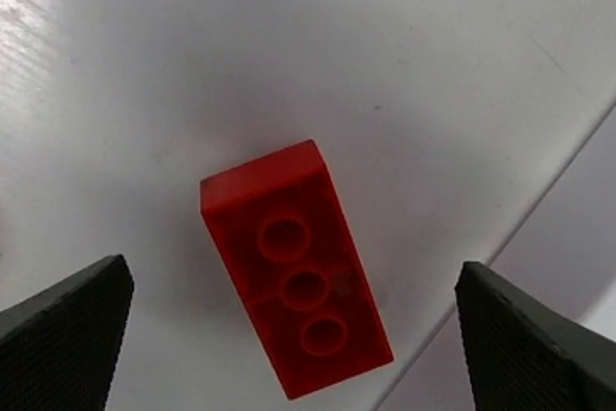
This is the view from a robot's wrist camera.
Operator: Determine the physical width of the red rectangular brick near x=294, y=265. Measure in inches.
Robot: 1.2 inches.
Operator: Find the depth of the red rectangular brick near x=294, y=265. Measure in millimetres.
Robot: 164 millimetres.
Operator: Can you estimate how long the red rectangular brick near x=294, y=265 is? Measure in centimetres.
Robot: 6.5 centimetres.
